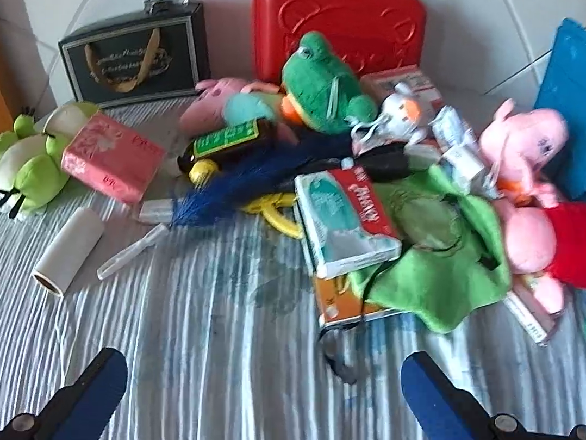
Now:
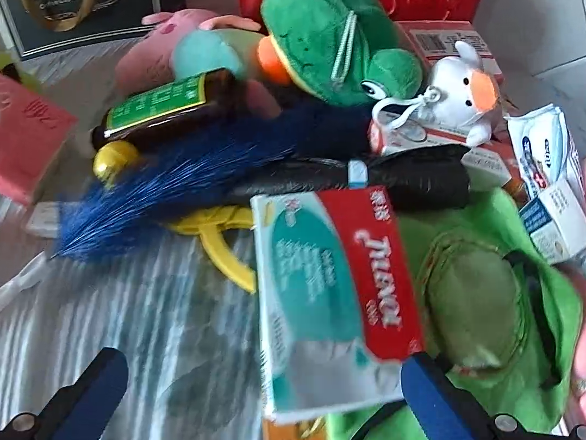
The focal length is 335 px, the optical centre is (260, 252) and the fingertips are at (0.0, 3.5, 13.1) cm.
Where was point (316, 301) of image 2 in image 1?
[335, 214]
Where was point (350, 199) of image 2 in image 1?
[345, 173]
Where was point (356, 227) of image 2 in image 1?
[349, 184]
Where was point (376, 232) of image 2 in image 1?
[360, 184]
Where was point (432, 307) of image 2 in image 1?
[397, 219]
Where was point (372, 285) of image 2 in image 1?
[361, 205]
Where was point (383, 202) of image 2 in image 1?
[362, 172]
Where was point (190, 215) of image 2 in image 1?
[255, 200]
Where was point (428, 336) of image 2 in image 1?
[396, 231]
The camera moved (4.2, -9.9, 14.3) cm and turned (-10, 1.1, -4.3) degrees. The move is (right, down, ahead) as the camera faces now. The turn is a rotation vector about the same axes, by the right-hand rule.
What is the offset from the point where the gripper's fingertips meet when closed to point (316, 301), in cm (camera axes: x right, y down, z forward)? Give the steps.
Match in image 1: (335, 214)
Lens distortion: small
With the camera's turn undone = (335, 214) rotated by (10, -1.1, 4.3) degrees = (336, 159)
Shift in y = 159 - 301 = -142 px
Pixels from centre = 159 - 252 = -93 px
Depth = (focal length * move down - pixels from centre * move ahead) / shift = (335 * (-9.9) - (-93) * 14.3) / (-142) = (-3316.5 - (-1329.9)) / (-142) = -1986.6 / (-142) = 14.0 cm
Right of the camera = (x - centre x) * depth / focal length = (316 - 260) * 14.0 / 335 = 2.3 cm
Down from the camera = (y - centre y) * depth / focal length = (301 - 252) * 14.0 / 335 = 2.0 cm
Offset = (right, down, depth) - fingertips = (2.3, 2.0, 14.0) - (0.0, 3.5, 13.1) = (2.3, -1.5, 0.9) cm
Would the fingertips close on that exact spot? maybe
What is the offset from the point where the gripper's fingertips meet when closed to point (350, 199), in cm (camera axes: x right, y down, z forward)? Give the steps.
Match in image 1: (345, 173)
Lens distortion: small
With the camera's turn undone = (345, 173) rotated by (10, -1.1, 4.3) degrees = (351, 115)
Shift in y = 115 - 199 = -84 px
Pixels from centre = 115 - 252 = -137 px
Depth = (focal length * move down - pixels from centre * move ahead) / shift = (335 * (-9.9) - (-137) * 14.3) / (-84) = (-3316.5 - (-1959.1)) / (-84) = -1357.4 / (-84) = 16.2 cm
Right of the camera ≈ 4.5 cm
Down from the camera ≈ -2.6 cm
Offset = (right, down, depth) - fingertips = (4.5, -2.6, 16.2) - (0.0, 3.5, 13.1) = (4.5, -6.1, 3.1) cm
Would the fingertips close on that exact spot? no
